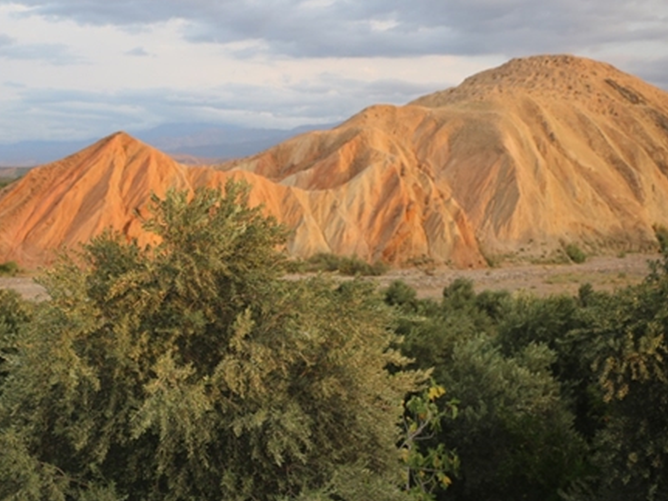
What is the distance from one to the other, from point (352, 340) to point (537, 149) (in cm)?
6796

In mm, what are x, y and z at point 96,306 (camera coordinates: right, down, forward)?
(-3255, 769, 9716)

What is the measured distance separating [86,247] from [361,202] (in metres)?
48.2

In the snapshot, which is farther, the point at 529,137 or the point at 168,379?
the point at 529,137

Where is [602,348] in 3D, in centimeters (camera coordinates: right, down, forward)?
(396, 144, 1140)

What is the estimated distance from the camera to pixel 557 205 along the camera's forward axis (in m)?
68.6

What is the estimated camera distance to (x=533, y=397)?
1574 centimetres

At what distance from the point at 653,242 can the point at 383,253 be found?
93.7 feet

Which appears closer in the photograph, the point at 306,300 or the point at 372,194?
the point at 306,300

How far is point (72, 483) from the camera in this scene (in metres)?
9.24

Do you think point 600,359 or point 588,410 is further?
point 588,410

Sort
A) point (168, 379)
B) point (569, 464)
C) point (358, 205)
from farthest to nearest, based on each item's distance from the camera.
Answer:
point (358, 205)
point (569, 464)
point (168, 379)

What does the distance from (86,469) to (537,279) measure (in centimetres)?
4457

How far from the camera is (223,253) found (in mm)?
10276

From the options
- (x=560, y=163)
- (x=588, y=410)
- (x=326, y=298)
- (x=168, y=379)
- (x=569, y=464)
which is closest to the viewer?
(x=168, y=379)

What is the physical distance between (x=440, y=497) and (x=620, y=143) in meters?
75.6

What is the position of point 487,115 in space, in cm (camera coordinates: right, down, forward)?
(1575, -1404, 7687)

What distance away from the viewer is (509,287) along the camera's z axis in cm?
4620

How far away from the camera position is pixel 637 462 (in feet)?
36.4

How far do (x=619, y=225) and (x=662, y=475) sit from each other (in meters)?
63.2

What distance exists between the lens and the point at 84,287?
9.65 meters

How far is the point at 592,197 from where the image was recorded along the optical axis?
71.8 m

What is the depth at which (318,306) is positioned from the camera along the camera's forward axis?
34.2ft
